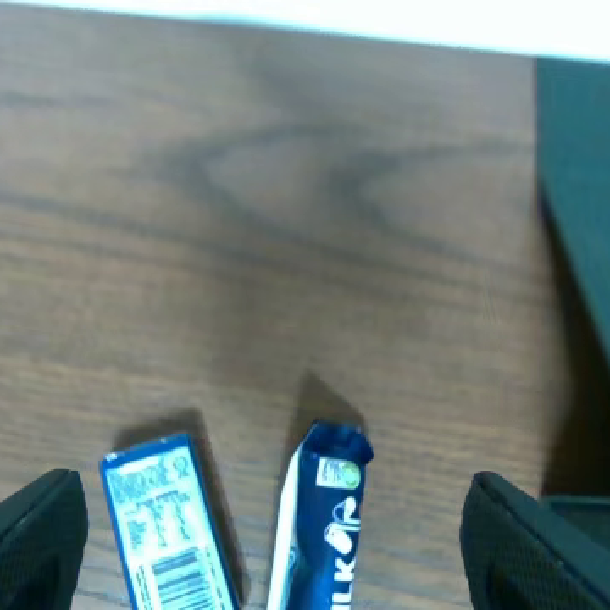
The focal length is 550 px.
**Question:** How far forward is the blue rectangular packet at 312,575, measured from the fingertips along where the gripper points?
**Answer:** 7.2 centimetres

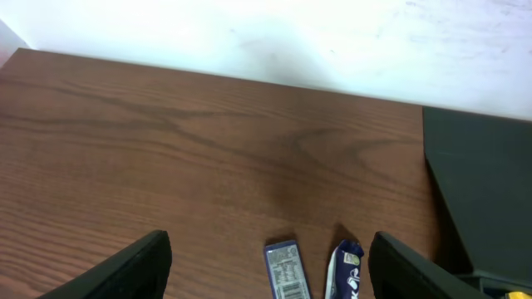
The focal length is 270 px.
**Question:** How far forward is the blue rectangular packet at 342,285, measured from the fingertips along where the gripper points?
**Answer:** 12.1 centimetres

